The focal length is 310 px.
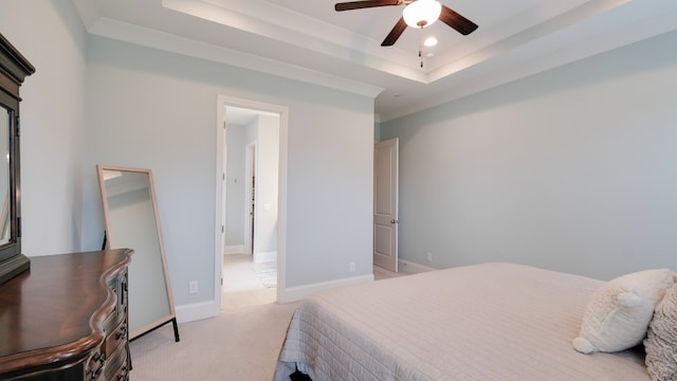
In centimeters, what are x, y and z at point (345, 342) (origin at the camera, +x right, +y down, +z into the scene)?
(3, 64, 132)

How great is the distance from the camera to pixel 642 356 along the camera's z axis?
1.08 metres

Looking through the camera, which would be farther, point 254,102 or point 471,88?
point 471,88

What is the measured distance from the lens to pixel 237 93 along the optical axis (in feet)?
10.4

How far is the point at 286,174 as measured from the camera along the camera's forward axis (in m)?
3.46

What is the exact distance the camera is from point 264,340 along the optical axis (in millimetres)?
2607

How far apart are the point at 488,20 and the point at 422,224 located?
2.70 meters

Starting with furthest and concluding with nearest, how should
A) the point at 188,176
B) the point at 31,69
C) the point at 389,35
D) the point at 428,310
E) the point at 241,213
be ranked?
the point at 241,213, the point at 188,176, the point at 389,35, the point at 428,310, the point at 31,69

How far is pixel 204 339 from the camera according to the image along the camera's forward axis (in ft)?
8.54

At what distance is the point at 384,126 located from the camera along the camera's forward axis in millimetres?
5449

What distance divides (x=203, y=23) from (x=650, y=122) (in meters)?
3.75

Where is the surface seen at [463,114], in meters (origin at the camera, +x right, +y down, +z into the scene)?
(1.64, -0.99, 4.08)

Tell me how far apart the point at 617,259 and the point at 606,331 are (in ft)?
7.30

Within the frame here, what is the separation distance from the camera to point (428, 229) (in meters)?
4.52

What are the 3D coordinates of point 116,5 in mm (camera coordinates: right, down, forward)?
(-1669, -1390, 2350)

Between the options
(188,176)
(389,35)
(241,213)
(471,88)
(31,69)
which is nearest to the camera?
(31,69)

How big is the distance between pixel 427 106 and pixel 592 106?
200 cm

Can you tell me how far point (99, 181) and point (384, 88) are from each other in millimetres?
3188

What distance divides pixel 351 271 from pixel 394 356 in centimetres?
288

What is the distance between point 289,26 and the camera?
287cm

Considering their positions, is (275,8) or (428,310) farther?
(275,8)

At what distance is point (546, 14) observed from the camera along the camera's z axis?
8.83 feet

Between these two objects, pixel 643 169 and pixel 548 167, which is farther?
pixel 548 167
